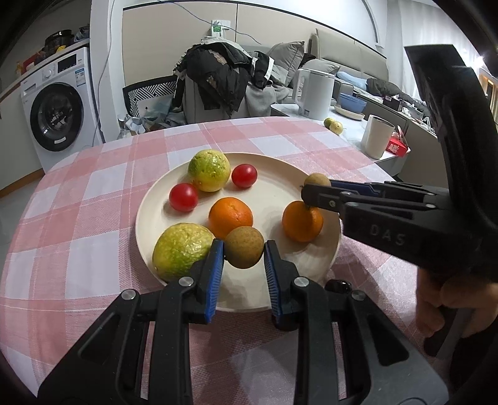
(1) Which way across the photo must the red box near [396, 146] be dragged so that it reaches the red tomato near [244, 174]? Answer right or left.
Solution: Left.
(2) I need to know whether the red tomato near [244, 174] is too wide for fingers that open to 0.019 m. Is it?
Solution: Yes.
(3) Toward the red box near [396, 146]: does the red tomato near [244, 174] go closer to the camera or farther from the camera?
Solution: Farther.
